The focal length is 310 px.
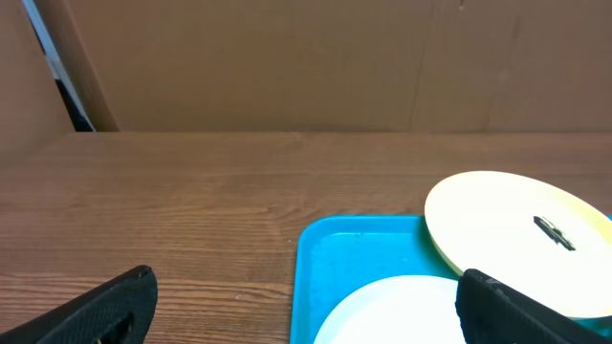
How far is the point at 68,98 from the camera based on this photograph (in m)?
0.652

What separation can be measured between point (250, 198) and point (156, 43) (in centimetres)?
36.7

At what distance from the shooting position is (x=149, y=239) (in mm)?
349

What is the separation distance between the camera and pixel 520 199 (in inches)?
14.07

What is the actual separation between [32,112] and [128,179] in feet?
0.960

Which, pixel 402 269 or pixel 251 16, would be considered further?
pixel 251 16

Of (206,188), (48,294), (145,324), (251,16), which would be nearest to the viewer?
(145,324)

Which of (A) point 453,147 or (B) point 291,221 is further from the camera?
(A) point 453,147

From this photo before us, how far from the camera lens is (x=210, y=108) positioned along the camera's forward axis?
2.053 feet

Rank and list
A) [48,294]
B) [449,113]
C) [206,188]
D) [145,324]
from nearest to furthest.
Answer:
1. [145,324]
2. [48,294]
3. [206,188]
4. [449,113]

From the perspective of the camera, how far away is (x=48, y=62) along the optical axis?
608 mm

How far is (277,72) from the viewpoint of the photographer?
0.570 meters

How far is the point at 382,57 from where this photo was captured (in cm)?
53.9

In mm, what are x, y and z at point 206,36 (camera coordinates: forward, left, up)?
(548, 181, 242)

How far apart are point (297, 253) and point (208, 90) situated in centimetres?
42.4

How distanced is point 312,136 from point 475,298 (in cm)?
51.9

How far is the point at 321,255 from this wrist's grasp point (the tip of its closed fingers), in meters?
0.231

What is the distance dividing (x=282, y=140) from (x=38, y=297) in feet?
1.300

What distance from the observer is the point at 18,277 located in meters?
0.305

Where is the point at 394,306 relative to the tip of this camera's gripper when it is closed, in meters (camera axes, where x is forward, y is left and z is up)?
(0.162, -0.073, -0.077)

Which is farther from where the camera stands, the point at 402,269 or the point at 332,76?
the point at 332,76

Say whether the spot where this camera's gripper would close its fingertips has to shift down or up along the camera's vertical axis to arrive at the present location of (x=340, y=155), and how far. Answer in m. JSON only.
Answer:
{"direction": "up", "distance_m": 0.064}

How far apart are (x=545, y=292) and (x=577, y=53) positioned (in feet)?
1.522

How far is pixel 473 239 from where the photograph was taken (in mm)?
323

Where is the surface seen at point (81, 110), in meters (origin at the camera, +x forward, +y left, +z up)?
(0.664, 0.489, 0.136)

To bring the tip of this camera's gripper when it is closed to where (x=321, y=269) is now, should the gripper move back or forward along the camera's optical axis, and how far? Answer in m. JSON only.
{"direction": "forward", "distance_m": 0.209}

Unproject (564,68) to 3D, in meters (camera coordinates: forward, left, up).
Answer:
(0.531, -0.443, 0.182)
